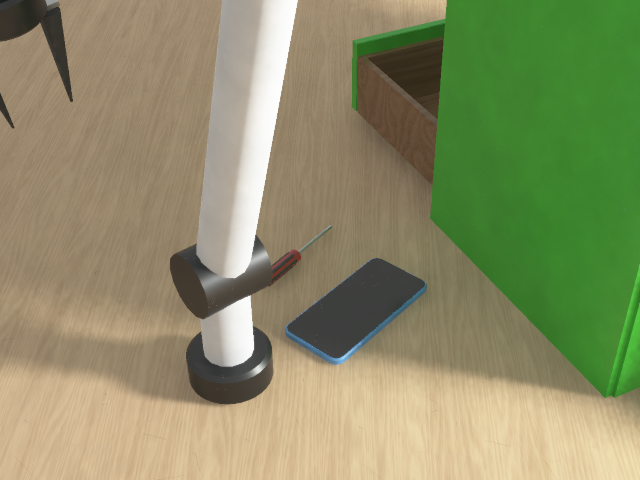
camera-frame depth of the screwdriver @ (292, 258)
Approximately 98.1 cm
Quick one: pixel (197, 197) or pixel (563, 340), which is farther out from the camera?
Pixel (197, 197)
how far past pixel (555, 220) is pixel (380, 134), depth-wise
Approximately 33.4 cm
